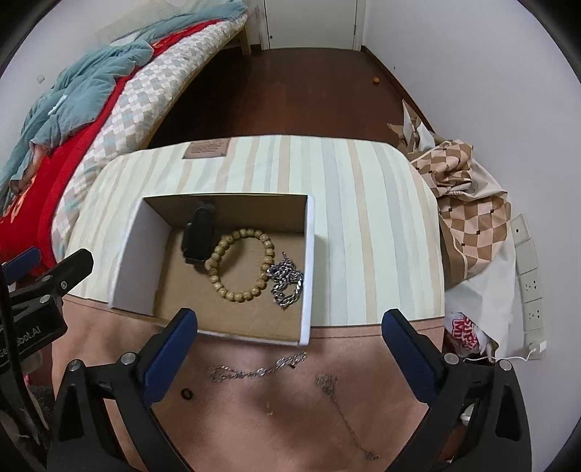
I'd like the distance from the camera to the surface at [417, 419].
0.160 m
Give me the depth of the surface at [356, 147].
0.292 m
Which lies at a shorter distance from the camera: the surface at [210, 85] or the surface at [225, 156]?
the surface at [225, 156]
Camera-to-surface at [145, 165] range?
0.310 m
